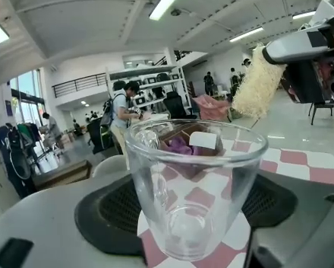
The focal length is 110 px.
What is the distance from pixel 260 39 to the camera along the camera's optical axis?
3.09m

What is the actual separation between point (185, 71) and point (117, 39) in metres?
4.12

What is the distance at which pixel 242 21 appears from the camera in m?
1.90

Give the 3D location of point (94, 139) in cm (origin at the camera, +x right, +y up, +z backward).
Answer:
(-163.5, -16.8, -250.5)

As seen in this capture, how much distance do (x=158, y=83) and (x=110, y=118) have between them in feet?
4.86

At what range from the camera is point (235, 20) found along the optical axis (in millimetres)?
1909

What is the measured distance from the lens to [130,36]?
234.7 centimetres

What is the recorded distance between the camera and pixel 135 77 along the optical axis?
264.2cm

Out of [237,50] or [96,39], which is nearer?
[96,39]

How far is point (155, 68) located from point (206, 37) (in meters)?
2.39

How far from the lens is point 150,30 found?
2.27 metres

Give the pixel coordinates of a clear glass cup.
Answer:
[193,186]

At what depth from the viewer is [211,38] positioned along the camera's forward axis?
122.16 inches

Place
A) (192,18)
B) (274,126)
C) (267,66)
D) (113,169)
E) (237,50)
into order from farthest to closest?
(237,50), (192,18), (274,126), (113,169), (267,66)

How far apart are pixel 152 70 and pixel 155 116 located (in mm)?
1513

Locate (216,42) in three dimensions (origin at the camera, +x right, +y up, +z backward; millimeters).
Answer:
(1922, 3757, -3473)

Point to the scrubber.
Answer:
[258, 88]

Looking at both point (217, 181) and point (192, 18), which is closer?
point (217, 181)

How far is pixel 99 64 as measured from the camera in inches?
242.70
